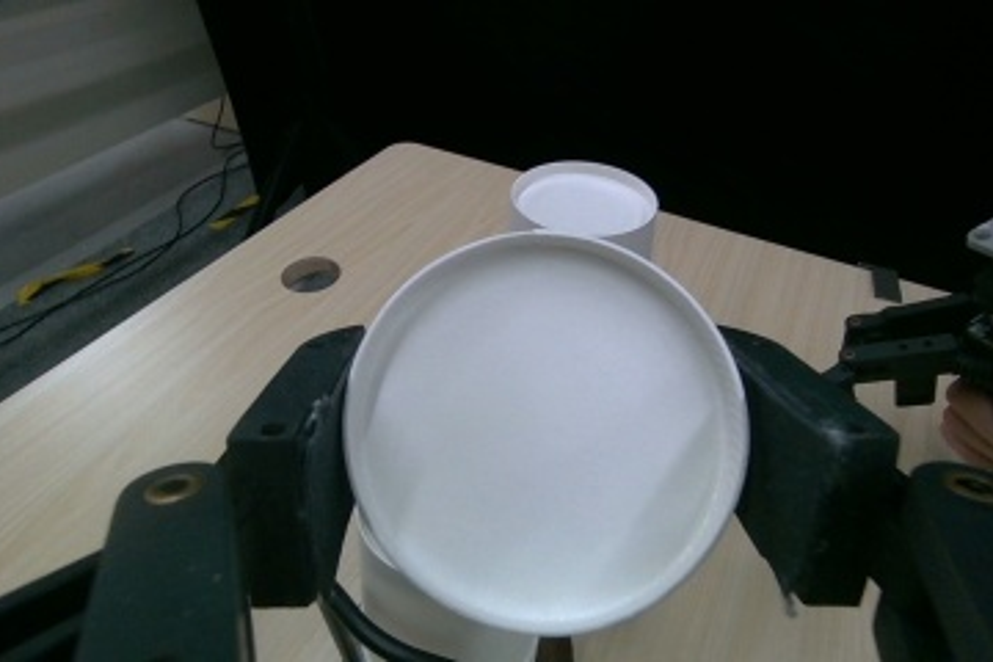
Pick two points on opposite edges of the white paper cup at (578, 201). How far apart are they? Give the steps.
True span ≈ 5.3 cm
Edge pixels: (514, 188), (655, 217)
Apparent span = √((655 − 514)² + (217 − 188)²) = 144 px
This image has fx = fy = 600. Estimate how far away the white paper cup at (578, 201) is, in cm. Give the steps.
Distance from the camera = focal length × true span / apparent span = 600 × 5.3 / 144 = 22.1 cm
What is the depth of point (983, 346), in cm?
26.9
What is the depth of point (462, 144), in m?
1.102
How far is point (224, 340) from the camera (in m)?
0.439
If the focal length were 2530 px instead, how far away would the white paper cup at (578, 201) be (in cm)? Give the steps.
Distance from the camera = focal length × true span / apparent span = 2530 × 5.3 / 144 = 93.1 cm
